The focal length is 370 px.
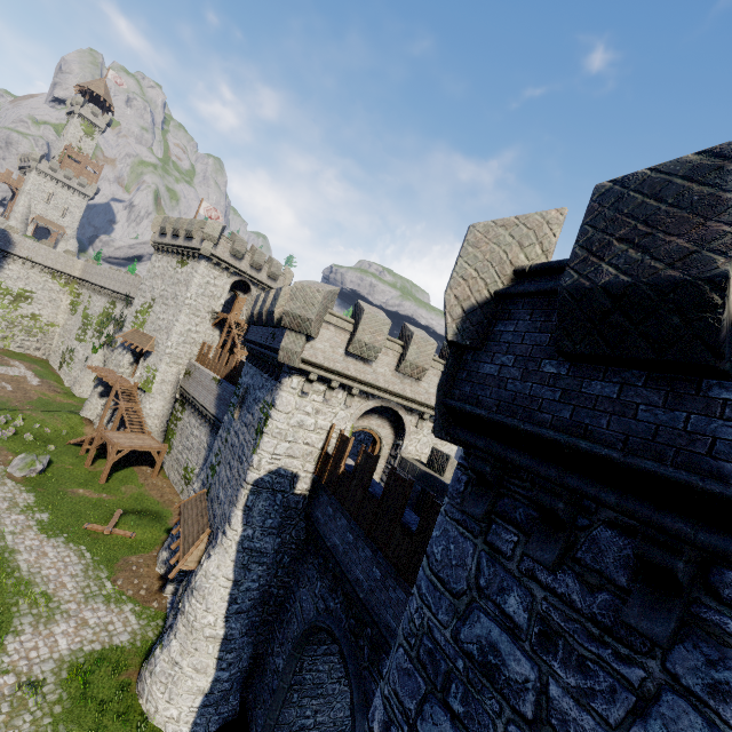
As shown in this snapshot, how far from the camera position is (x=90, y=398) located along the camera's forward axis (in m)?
38.4

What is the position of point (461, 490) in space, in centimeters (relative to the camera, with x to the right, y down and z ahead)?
(137, 178, 525)

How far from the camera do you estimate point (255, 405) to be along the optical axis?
17.1 m

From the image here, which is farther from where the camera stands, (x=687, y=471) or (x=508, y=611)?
(x=508, y=611)

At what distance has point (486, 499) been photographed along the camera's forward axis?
4.70 meters

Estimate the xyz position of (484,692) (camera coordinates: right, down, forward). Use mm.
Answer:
(1309, 3611, 4047)

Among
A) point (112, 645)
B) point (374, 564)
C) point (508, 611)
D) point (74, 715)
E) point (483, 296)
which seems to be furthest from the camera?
point (112, 645)

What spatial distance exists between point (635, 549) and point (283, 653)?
15610 mm

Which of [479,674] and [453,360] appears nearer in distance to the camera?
[479,674]

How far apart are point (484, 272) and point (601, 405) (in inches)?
99.0

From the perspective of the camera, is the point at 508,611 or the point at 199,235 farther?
the point at 199,235

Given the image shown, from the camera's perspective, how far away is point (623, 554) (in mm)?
3400

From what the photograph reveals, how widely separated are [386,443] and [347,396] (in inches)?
145

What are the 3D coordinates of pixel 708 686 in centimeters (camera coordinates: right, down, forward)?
(253, 237, 271)

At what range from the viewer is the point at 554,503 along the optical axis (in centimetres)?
373

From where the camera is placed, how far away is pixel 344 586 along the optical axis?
1153 cm

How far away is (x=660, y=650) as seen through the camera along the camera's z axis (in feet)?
9.79

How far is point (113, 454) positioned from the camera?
27797 mm

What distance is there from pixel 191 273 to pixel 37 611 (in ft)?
90.1

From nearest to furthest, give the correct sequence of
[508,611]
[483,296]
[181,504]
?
[508,611] → [483,296] → [181,504]

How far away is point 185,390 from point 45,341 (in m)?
37.0

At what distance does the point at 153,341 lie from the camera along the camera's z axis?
35.6 meters

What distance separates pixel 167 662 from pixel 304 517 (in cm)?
707
